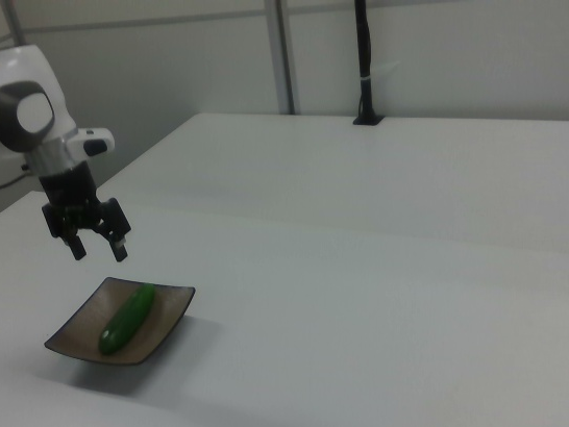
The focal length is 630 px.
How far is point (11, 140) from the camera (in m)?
0.800
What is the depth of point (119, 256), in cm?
99.5
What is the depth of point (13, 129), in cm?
79.5
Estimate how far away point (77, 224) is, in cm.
99.5
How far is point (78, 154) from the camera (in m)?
0.918
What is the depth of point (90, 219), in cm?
97.3
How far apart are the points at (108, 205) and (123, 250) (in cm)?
8.2
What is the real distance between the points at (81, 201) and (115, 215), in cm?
5.3
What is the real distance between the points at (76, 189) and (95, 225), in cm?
6.5
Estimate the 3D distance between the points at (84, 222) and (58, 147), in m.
0.127
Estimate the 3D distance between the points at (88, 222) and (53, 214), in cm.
8.1
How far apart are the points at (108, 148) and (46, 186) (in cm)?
11.0
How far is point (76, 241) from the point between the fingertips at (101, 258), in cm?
5.3
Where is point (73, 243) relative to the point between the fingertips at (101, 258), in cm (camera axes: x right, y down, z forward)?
-4.7, -2.6, 0.5
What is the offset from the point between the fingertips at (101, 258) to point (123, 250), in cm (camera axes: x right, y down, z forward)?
4.3, -1.4, -3.9
